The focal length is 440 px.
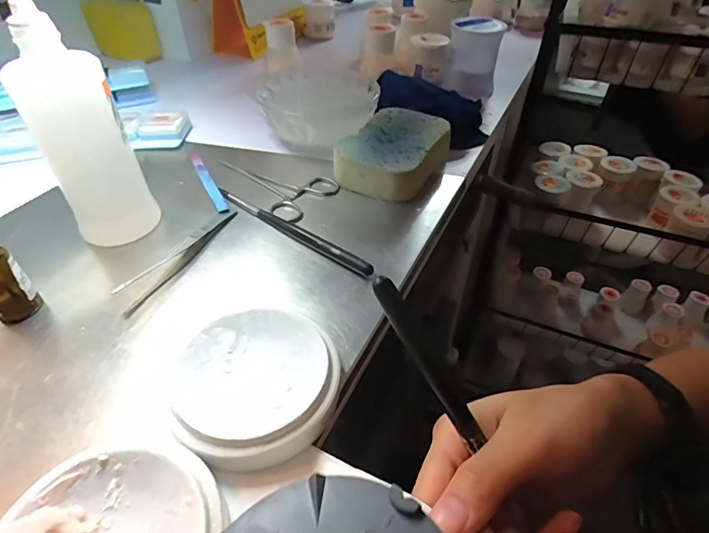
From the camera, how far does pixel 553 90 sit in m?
0.906

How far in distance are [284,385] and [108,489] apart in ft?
0.286

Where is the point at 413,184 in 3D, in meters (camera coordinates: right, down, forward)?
(0.051, -0.071, 0.379)

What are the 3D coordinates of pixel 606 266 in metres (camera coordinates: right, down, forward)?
(0.547, -0.001, 0.948)

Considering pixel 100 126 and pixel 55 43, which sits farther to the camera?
pixel 100 126

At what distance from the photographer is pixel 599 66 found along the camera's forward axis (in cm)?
55.7

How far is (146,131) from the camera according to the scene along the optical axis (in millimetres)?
446

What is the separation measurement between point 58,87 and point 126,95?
29.0cm

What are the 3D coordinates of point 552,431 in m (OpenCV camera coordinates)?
(0.080, 0.067, 0.176)

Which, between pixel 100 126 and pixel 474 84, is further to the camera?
pixel 474 84

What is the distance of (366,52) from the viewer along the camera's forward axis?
56.3cm

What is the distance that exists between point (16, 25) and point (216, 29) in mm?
439

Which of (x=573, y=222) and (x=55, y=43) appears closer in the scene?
(x=55, y=43)

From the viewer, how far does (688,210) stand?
2.161ft

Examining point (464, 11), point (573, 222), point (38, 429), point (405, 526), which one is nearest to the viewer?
point (405, 526)

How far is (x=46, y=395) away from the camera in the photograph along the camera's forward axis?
0.239m

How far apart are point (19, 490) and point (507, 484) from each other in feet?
0.716

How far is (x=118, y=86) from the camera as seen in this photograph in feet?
1.717

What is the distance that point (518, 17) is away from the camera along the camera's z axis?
79.9cm

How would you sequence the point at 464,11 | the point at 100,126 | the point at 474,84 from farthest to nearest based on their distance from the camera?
the point at 464,11
the point at 474,84
the point at 100,126

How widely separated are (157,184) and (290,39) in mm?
291

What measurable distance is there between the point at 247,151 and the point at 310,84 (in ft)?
0.349

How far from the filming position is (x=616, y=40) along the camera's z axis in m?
0.539
